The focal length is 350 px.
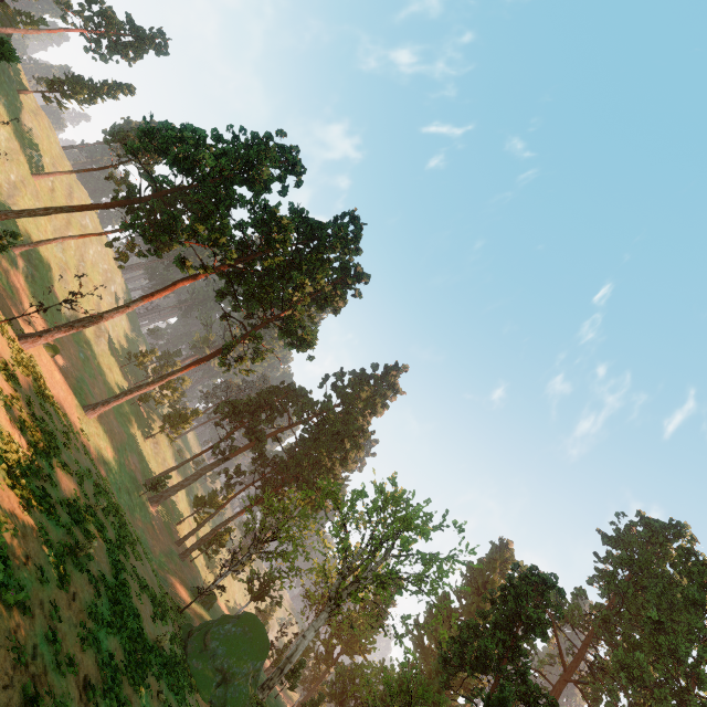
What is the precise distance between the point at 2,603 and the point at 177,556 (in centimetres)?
3791

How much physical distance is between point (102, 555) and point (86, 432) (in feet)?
59.2

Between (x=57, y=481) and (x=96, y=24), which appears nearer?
(x=57, y=481)

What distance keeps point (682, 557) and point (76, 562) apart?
63632 millimetres

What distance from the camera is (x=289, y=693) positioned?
2589 inches

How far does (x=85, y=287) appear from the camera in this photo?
188ft

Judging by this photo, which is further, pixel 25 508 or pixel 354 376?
pixel 354 376

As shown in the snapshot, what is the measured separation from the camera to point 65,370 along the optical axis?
3522cm

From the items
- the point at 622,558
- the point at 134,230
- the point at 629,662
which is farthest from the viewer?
the point at 622,558

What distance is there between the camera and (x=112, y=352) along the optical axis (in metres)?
57.4

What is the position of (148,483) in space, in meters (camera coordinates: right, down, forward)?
(-26.79, 16.97, 46.22)

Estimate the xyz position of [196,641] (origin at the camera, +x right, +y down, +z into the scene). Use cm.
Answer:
(-1137, 2078, 2553)

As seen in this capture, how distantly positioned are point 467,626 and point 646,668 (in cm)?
1906

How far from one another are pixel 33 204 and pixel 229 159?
3488 centimetres

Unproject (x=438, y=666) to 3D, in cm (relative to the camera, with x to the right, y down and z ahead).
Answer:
(894, 3314, 3741)

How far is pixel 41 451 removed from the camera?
696 inches

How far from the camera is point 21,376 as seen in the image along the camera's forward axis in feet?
71.2

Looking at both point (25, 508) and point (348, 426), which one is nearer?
point (25, 508)

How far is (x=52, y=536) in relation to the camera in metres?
13.9

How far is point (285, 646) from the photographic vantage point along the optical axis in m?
45.5

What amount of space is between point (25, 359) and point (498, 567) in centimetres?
7035

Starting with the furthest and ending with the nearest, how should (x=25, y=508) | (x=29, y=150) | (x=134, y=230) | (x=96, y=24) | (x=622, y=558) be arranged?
(x=96, y=24)
(x=29, y=150)
(x=622, y=558)
(x=134, y=230)
(x=25, y=508)

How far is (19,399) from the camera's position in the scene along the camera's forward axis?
18828mm
